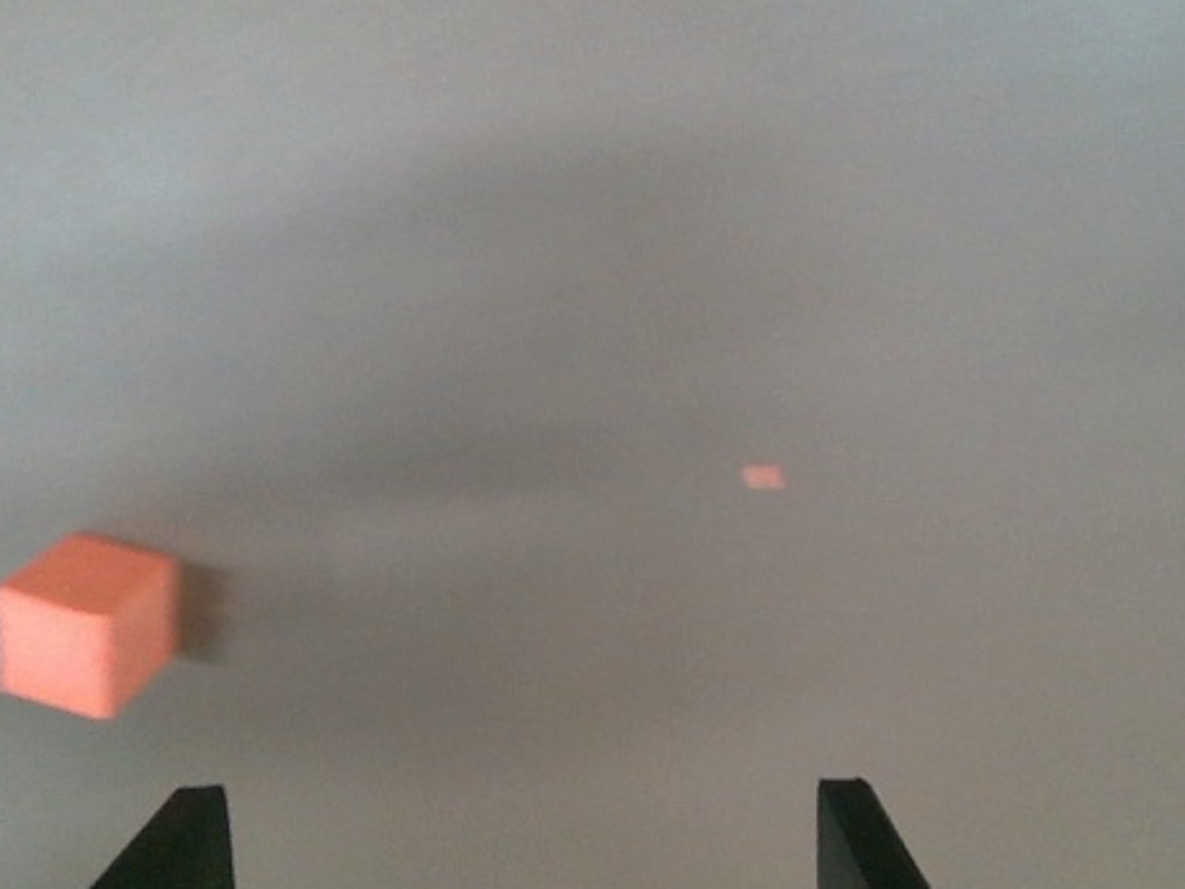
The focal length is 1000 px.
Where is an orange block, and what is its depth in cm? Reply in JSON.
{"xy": [83, 622], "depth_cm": 47.7}
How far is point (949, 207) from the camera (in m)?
0.40
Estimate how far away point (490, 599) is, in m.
0.51
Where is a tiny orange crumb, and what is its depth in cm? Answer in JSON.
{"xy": [763, 475], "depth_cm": 45.2}
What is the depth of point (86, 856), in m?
0.65
